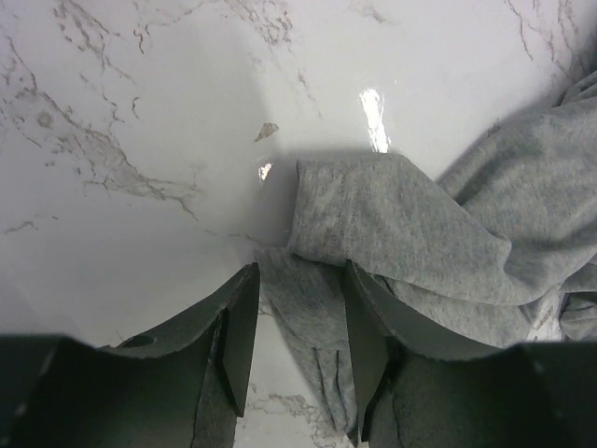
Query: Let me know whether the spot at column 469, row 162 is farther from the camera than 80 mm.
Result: Yes.
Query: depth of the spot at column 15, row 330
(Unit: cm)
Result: Around 12.6 cm.
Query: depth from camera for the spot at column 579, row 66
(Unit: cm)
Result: Close to 25.2 cm.
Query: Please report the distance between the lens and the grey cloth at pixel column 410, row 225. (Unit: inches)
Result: 6.6 in.
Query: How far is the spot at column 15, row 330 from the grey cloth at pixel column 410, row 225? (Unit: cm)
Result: roughly 15.9 cm
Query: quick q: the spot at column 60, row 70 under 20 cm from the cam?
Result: Yes.
